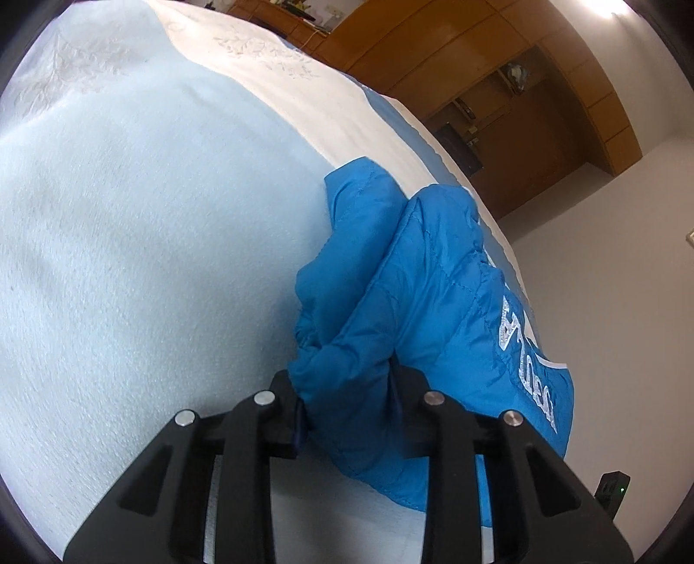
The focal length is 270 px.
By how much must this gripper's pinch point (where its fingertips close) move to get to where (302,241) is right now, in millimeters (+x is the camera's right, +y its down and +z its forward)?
(-26, -61, 24)

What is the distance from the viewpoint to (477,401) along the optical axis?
0.431 ft

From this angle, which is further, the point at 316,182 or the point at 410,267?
the point at 316,182

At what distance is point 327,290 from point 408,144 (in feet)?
1.633

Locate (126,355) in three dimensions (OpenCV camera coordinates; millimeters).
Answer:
(-80, 26, 70)

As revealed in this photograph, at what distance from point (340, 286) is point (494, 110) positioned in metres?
2.494

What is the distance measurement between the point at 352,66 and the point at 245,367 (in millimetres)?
2274

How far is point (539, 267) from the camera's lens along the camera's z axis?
62.90 inches

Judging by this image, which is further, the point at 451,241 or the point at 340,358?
the point at 451,241

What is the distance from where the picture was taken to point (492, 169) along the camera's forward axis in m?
2.236

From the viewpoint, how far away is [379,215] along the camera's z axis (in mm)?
125

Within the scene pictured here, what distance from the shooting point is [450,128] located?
1.626 meters

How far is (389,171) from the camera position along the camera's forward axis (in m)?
0.311

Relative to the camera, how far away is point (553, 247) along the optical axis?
158.4 centimetres

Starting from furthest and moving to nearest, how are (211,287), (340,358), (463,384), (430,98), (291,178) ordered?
(430,98) > (291,178) > (463,384) > (211,287) > (340,358)

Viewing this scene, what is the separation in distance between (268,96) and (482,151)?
2.675m

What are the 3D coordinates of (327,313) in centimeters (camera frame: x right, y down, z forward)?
(-0.7, 1.0, 10.1)

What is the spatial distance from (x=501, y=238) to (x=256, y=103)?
1060 mm

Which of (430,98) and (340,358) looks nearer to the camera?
(340,358)

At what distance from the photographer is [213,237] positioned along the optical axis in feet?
0.385

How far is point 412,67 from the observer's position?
57.38 inches

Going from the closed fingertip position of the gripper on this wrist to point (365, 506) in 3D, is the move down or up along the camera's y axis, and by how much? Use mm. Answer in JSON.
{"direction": "down", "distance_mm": 75}

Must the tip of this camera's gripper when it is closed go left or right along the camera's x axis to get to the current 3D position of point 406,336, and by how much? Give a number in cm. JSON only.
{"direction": "right", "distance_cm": 2.8}

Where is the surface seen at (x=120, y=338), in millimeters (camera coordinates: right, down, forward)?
(-84, 19, 71)

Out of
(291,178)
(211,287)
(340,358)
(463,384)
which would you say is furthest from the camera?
(291,178)

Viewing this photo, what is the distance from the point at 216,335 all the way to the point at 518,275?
3.643 feet

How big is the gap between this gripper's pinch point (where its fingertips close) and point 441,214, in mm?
92
